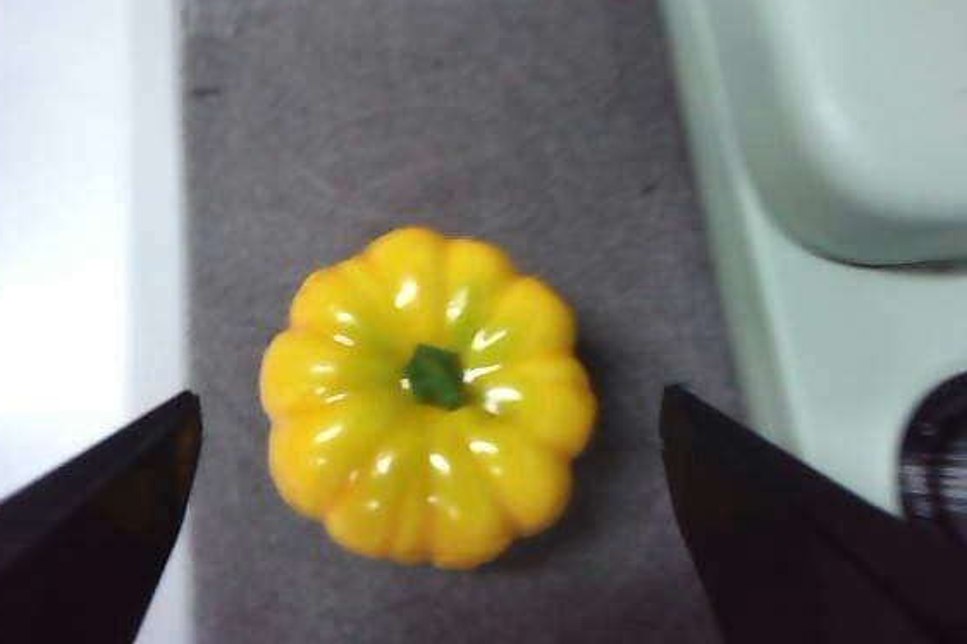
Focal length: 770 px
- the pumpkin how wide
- About 68 mm, judging by the image.
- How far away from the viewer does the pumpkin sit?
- Looks like 157 mm.
